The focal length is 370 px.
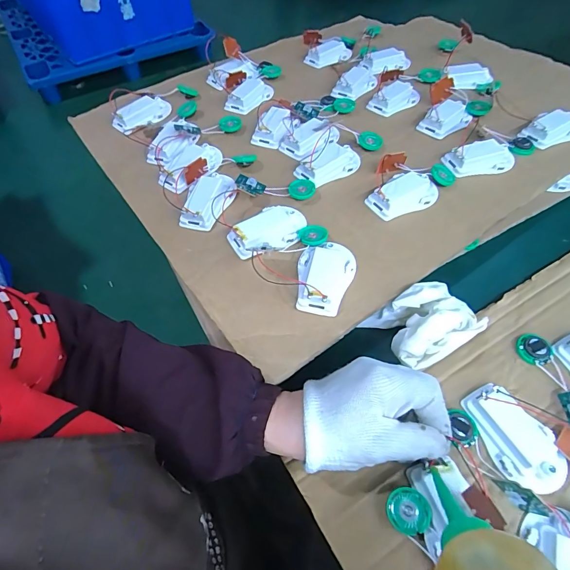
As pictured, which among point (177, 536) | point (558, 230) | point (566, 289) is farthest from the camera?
point (558, 230)

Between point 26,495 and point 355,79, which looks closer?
point 26,495

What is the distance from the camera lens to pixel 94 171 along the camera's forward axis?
184.9 cm

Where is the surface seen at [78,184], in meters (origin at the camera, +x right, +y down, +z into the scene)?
(-0.999, -0.485, 1.796)

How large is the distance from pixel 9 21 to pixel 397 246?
2747 mm

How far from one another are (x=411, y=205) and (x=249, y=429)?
0.909ft

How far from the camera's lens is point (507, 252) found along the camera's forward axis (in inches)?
15.76

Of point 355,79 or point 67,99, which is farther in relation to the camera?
point 67,99

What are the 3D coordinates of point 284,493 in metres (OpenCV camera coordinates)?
(-0.001, 0.272, 0.485)

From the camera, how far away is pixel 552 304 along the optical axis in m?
0.36

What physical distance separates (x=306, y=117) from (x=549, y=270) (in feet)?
1.07

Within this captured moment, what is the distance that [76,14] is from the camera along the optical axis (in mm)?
1711

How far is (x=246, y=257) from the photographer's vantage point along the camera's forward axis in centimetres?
36.8

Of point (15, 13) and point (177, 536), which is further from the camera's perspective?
point (15, 13)

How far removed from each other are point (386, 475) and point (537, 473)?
0.354 ft

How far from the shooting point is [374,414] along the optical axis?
0.24 meters

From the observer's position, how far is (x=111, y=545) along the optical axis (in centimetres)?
17.1

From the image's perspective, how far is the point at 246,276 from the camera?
0.36 meters

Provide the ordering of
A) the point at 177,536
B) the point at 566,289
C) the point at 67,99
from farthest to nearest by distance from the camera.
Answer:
1. the point at 67,99
2. the point at 566,289
3. the point at 177,536

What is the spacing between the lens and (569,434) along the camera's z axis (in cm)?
28.6

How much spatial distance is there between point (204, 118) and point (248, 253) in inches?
10.15

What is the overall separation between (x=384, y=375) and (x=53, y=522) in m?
0.19

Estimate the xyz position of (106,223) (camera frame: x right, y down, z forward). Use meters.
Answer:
(-0.853, -0.292, 1.782)
